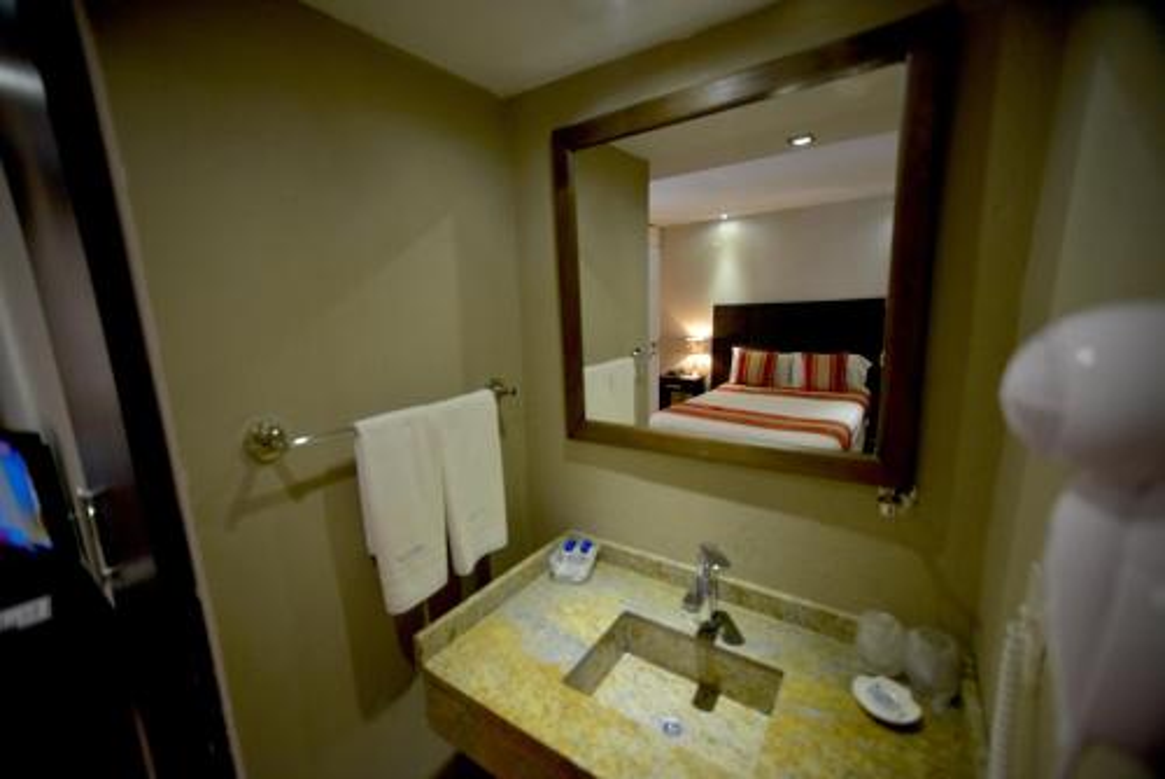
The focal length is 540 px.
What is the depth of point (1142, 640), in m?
0.379
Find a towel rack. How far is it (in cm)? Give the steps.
Location: (283, 441)
Edges: (243, 448), (516, 388)
Apparent size = √((516 − 243)² + (448 − 388)²) = 280 px
Physical size ≈ 47.5 cm
Depth = focal length × physical size ÷ apparent size = 540 × 47.5 ÷ 280 = 91.6 cm
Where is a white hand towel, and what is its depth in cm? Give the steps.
Location: (401, 504)
Edges: (394, 411), (411, 607)
Apparent size = √((411 − 394)² + (607 − 411)²) = 197 px
Physical size ≈ 38.1 cm
Depth = focal length × physical size ÷ apparent size = 540 × 38.1 ÷ 197 = 104.4 cm
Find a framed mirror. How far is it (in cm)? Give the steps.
Location: (758, 257)
Edges: (655, 448), (902, 19)
Apparent size = √((902 − 655)² + (448 − 19)²) = 495 px
Physical size ≈ 97.1 cm
Depth = focal length × physical size ÷ apparent size = 540 × 97.1 ÷ 495 = 105.9 cm
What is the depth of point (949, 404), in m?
0.867
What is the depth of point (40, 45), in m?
0.623
